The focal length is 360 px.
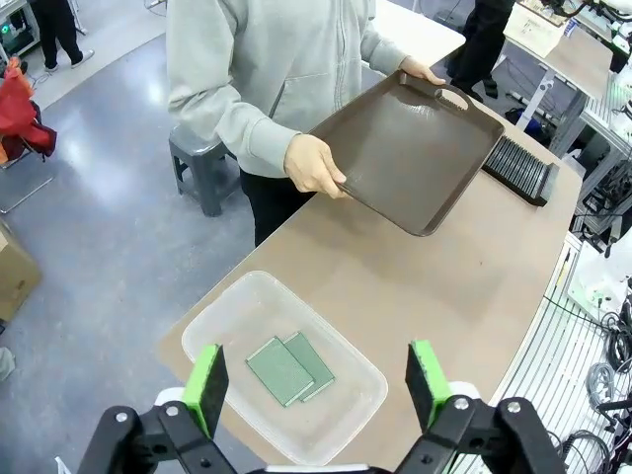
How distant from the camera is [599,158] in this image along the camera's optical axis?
5.932ft

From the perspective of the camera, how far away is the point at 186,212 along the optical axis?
71.43 inches

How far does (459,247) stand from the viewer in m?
0.794

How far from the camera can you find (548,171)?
35.42 inches

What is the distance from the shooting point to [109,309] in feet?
5.000

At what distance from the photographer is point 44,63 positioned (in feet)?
7.864

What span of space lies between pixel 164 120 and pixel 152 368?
1603mm

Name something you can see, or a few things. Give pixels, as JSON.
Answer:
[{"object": "clear box", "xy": [229, 314]}]

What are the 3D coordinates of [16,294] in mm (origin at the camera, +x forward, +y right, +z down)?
(1416, -1640, 297)

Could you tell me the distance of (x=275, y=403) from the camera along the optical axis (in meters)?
0.611

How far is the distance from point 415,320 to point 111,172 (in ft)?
6.625

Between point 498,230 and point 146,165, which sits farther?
point 146,165

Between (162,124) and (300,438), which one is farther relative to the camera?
(162,124)

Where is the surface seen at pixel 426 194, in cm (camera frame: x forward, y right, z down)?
(60.5, 19.1, -8.1)

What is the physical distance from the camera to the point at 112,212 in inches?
70.55

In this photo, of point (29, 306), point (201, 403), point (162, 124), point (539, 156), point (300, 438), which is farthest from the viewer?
point (162, 124)

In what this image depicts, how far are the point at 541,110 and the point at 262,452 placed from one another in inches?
125.96

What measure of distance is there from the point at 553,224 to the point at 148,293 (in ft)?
5.521
